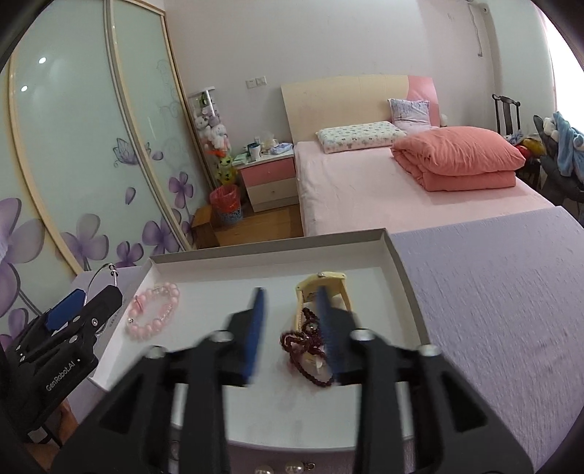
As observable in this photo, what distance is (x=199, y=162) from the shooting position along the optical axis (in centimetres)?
188.2

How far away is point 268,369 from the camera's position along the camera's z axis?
0.531ft

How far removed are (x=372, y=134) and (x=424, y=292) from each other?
153.0 cm

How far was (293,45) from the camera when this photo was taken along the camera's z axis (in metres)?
1.381

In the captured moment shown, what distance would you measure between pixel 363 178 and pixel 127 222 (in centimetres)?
127.2

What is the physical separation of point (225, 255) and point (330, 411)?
0.208m

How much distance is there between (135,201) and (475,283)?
55.81 inches

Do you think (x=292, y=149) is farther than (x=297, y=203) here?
No

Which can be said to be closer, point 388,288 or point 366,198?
point 388,288

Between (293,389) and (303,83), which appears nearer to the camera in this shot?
(293,389)

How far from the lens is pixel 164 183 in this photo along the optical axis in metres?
1.322

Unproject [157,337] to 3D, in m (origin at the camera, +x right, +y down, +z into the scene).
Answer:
(-0.151, 0.112, 0.201)

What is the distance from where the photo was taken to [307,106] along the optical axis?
165.5 centimetres

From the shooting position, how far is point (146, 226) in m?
1.134

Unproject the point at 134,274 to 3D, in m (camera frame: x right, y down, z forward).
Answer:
(-0.271, 0.064, 0.314)

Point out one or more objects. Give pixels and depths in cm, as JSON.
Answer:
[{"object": "dark red beads", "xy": [306, 346], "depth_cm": 14.9}]

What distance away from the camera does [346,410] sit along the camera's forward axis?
12.2 cm

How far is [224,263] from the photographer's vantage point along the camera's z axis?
0.269 meters
